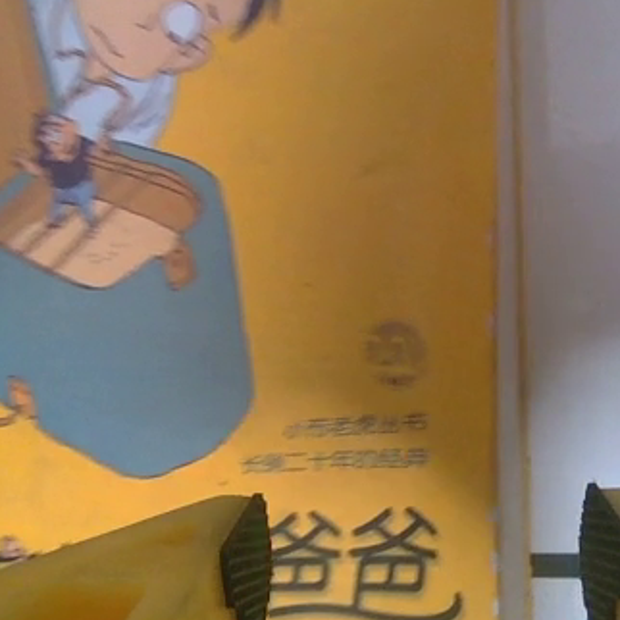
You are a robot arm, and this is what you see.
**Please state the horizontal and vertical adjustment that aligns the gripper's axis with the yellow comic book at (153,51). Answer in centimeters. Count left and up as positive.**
4.4, 4.7

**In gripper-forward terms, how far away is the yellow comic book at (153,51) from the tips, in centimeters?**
5.8

